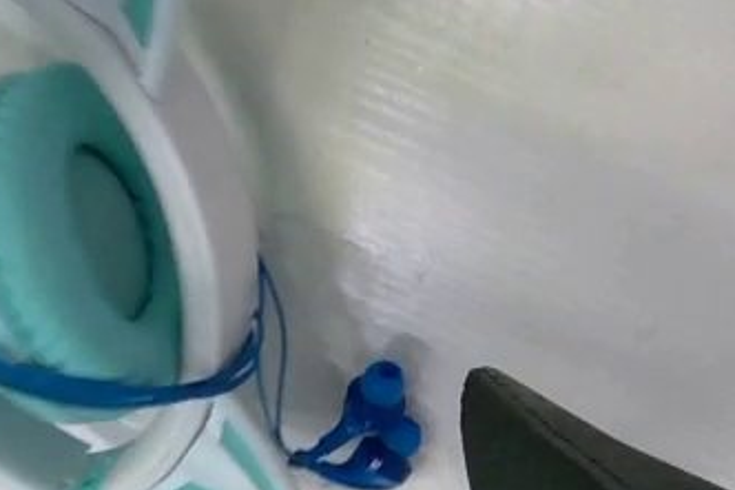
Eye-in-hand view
> left or right of the jaws: the headphones
Use a full sentence.
From the hand's current position, the headphones is to the left.
> Is the gripper going to be short of the headphones even after moving 1 inch in the direction it points? True or false?
True
